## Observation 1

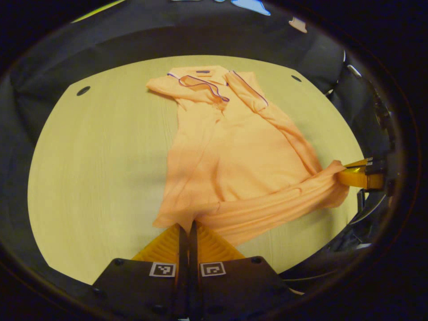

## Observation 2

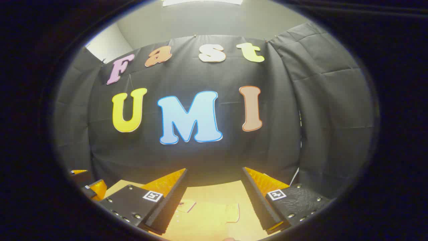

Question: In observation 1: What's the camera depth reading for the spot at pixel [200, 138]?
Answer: 9 in

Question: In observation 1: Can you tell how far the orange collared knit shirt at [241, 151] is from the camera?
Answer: 9 in

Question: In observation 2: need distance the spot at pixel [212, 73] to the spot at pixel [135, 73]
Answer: 26 in

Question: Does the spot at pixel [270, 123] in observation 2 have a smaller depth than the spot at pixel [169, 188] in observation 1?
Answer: no

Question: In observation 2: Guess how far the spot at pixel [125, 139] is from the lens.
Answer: 21 in

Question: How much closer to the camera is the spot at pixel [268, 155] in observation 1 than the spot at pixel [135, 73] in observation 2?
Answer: 14 in

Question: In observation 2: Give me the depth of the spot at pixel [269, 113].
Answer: 26 in

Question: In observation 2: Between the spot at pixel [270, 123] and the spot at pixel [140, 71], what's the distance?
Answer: 44 in

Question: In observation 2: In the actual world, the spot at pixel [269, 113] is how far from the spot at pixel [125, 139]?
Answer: 40 in

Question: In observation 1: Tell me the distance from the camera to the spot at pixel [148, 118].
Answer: 10 in

